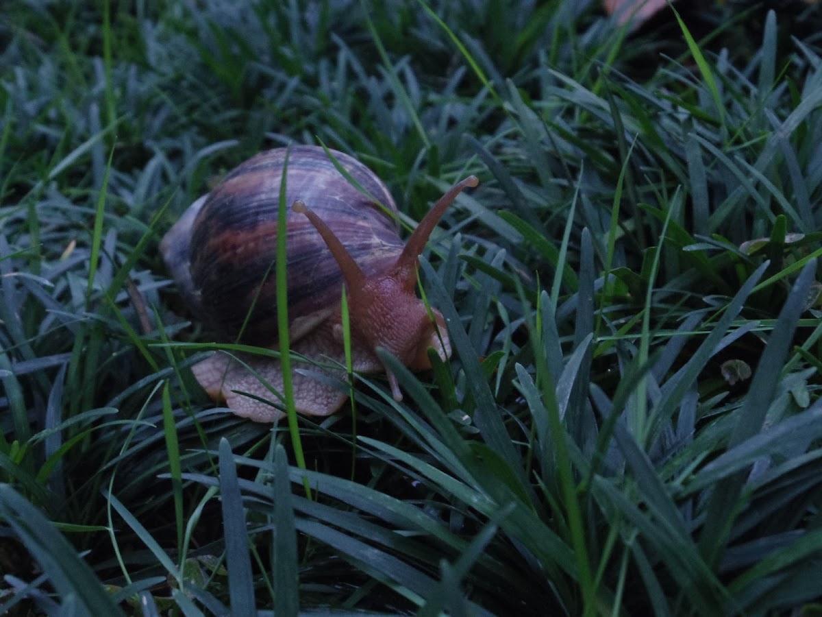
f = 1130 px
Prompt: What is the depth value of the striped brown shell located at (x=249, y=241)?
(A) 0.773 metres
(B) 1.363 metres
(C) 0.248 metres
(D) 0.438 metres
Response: (C) 0.248 metres

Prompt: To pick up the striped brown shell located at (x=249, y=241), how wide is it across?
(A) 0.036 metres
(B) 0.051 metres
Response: (B) 0.051 metres

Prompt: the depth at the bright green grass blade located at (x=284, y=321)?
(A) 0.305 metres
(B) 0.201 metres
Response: (B) 0.201 metres

